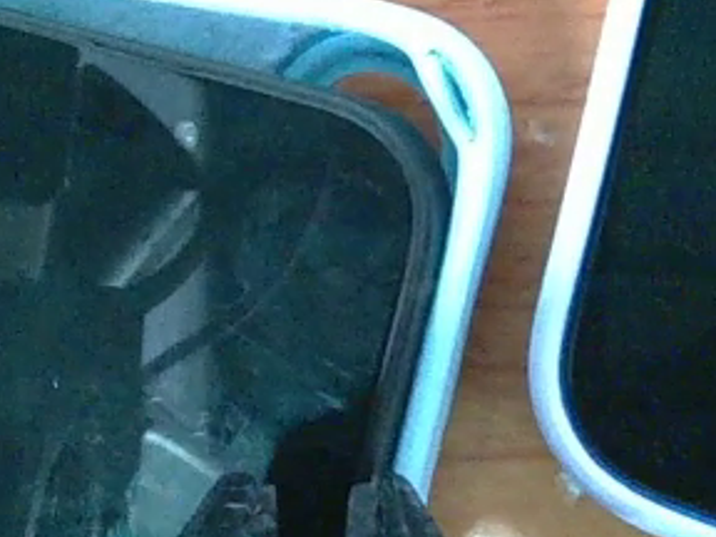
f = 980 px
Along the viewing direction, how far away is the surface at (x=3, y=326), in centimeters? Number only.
11.4
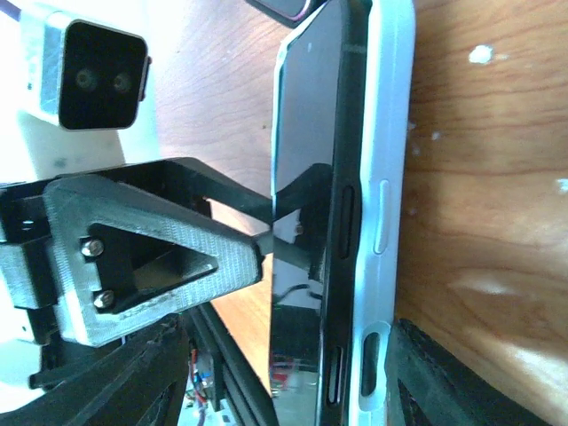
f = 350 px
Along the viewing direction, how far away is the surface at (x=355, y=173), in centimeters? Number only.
8.4
